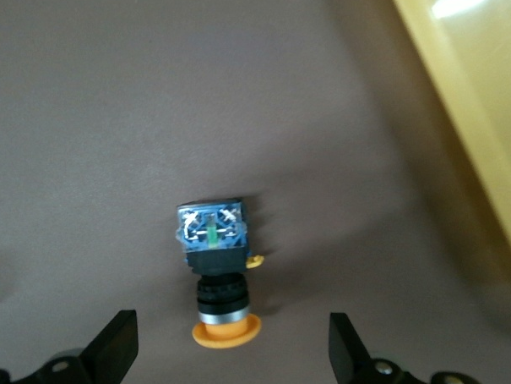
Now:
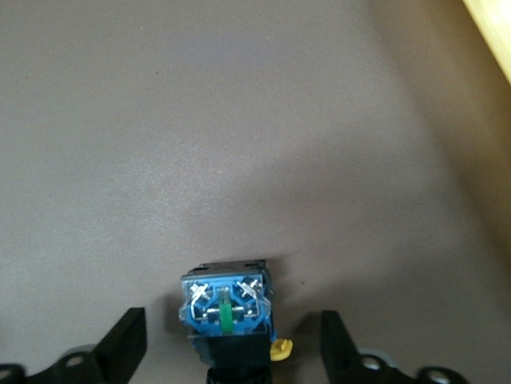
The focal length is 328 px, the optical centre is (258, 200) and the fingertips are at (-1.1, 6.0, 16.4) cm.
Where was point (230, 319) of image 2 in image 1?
[215, 237]
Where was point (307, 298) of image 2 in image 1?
[275, 229]
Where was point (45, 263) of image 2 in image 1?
[57, 203]
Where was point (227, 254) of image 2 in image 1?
[211, 193]
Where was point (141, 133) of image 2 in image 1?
[138, 93]
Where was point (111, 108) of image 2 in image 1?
[110, 71]
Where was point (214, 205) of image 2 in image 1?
[200, 153]
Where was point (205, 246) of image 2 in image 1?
[193, 187]
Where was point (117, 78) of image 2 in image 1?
[116, 44]
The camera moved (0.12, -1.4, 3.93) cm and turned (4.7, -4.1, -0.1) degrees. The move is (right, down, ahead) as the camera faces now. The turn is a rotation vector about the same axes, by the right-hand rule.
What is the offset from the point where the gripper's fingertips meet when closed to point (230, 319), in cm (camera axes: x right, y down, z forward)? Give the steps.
Same point in image 1: (215, 237)
Lens distortion: small
Corrected for the turn = (215, 237) rotated by (-4.7, 4.1, 0.1) degrees = (238, 264)
Disparity in y = 264 - 319 = -55 px
Pixels from centre = 264 - 200 = 64 px
Depth = (focal length * move down - pixels from centre * move ahead) / disparity = (328 * (-1.4) - 64 * 3.93) / (-55) = (-459.2 - 251.52) / (-55) = -710.72 / (-55) = 12.9 cm
Right of the camera = (x - centre x) * depth / focal length = (230 - 258) * 12.9 / 328 = -1.1 cm
Down from the camera = (y - centre y) * depth / focal length = (319 - 200) * 12.9 / 328 = 4.7 cm
Offset = (right, down, depth) - fingertips = (-1.1, 4.7, 12.9) - (-1.1, 6.0, 16.4) = (0.0, -1.3, -3.5) cm
Between the fingers? maybe
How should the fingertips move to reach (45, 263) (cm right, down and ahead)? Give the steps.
Same point in image 1: (57, 203)
Lens distortion: small
Corrected for the turn = (57, 203) rotated by (-4.7, 4.1, 0.1) degrees = (87, 229)
Disparity in x = 87 - 45 = 42 px
Pixels from centre = 87 - 258 = -171 px
Depth = (focal length * move right - pixels from centre * move ahead) / disparity = (328 * 0.12 - (-171) * 3.93) / 42 = (39.36 - (-672.03)) / 42 = 711.39 / 42 = 16.9 cm
Right of the camera = (x - centre x) * depth / focal length = (45 - 258) * 16.9 / 328 = -11.0 cm
Down from the camera = (y - centre y) * depth / focal length = (263 - 200) * 16.9 / 328 = 3.2 cm
Offset = (right, down, depth) - fingertips = (-11.0, 3.2, 16.9) - (-1.1, 6.0, 16.4) = (-9.9, -2.8, 0.5) cm
Between the fingers? no
